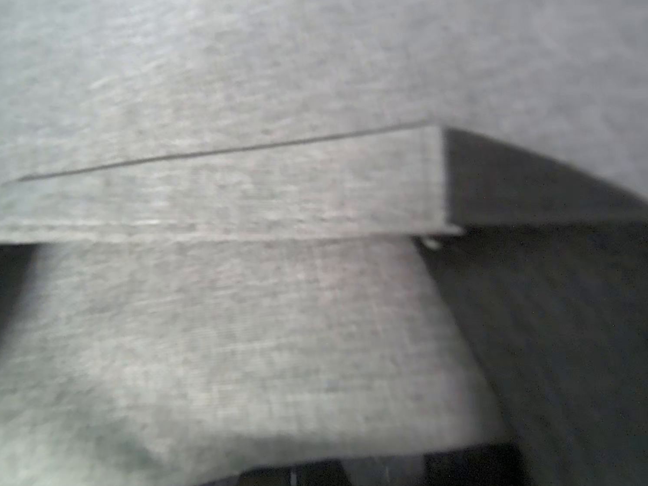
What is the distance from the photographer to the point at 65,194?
62 mm

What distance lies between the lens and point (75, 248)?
0.209 ft

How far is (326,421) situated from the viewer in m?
0.064

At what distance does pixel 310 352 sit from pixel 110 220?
53 millimetres

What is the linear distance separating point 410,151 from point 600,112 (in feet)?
0.133

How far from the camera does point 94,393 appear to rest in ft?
0.199

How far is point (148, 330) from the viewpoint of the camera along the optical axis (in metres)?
0.062

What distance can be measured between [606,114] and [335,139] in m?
0.057

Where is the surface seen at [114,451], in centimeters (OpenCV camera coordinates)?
(-4.5, 4.2, 6.0)

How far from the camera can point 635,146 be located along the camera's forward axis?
66mm

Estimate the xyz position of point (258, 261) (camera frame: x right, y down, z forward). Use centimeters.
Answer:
(-1.5, 0.4, 6.6)

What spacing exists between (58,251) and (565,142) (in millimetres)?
116

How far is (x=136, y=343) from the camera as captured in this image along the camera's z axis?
6.2cm

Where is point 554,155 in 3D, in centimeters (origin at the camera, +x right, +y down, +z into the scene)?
(4.9, -1.8, 6.7)

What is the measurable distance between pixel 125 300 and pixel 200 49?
0.196ft

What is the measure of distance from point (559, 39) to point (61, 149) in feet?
0.396

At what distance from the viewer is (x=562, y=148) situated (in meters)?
0.067

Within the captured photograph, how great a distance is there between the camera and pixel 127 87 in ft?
0.226
